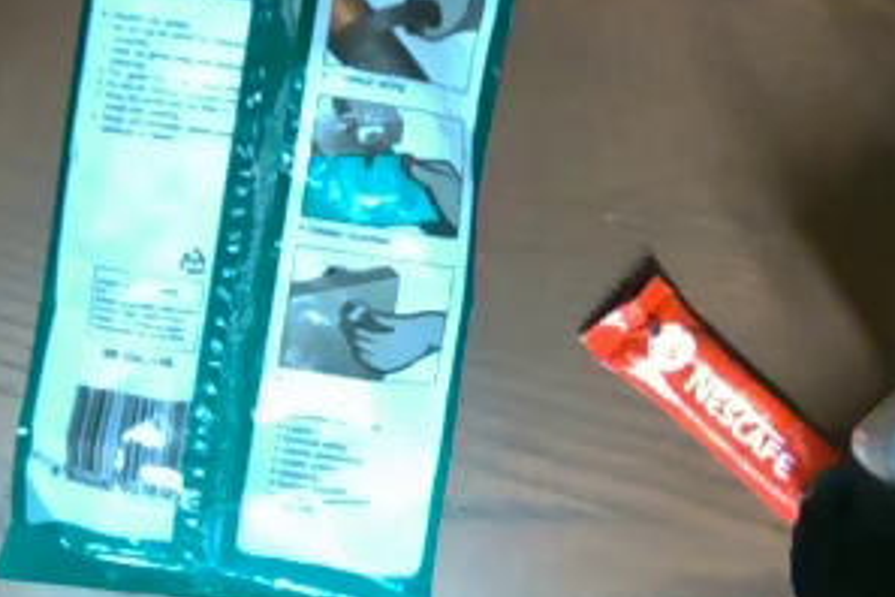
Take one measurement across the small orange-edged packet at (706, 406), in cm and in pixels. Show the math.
Physical size ≈ 2.8 cm
Edge pixels: (685, 427), (745, 368)
Size in the image = √((745 − 685)² + (427 − 368)²) = 84 px
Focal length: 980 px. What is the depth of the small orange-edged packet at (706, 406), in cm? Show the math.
Distance = focal length × physical size ÷ size in the image = 980 × 2.8 ÷ 84 = 32.7 cm
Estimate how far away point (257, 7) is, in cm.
30.4
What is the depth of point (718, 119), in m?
0.33
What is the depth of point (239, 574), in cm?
30.7
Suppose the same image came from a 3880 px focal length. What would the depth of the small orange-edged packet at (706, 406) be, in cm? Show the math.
Distance = focal length × physical size ÷ size in the image = 3880 × 2.8 ÷ 84 = 129.3 cm
